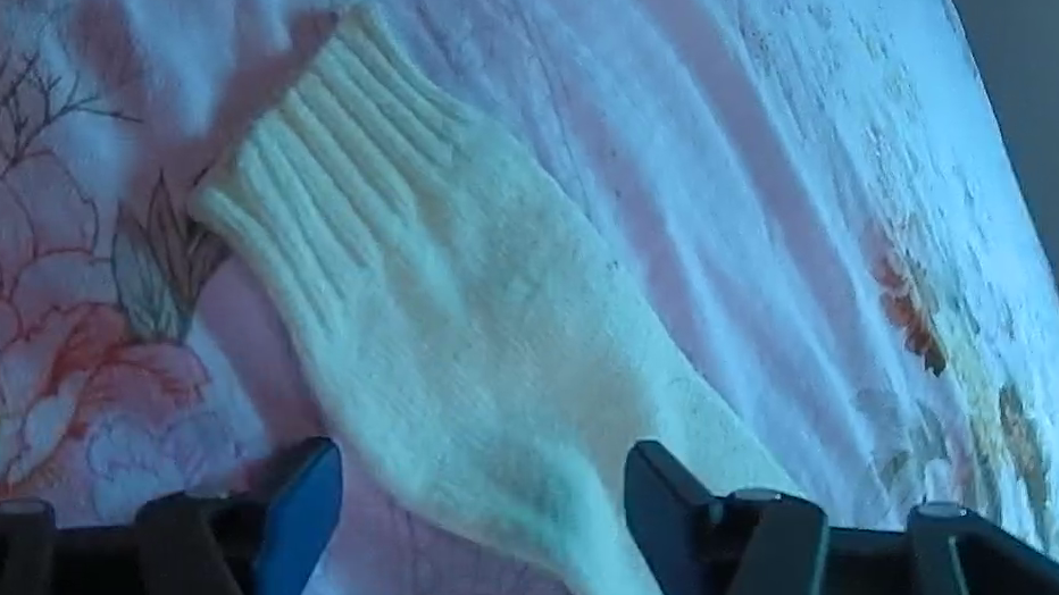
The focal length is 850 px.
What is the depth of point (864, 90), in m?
0.473
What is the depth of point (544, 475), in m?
0.185
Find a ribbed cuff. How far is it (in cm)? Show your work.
Position in the image: (341, 160)
Endpoints: (271, 109), (416, 234)
Size in the image = sqrt((416 - 271)^2 + (234 - 109)^2) = 191 px
Real size ≈ 4.1 cm
Depth = focal length * real size / size in the image = 850 * 4.1 / 191 = 18.2 cm
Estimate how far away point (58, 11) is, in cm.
13.4
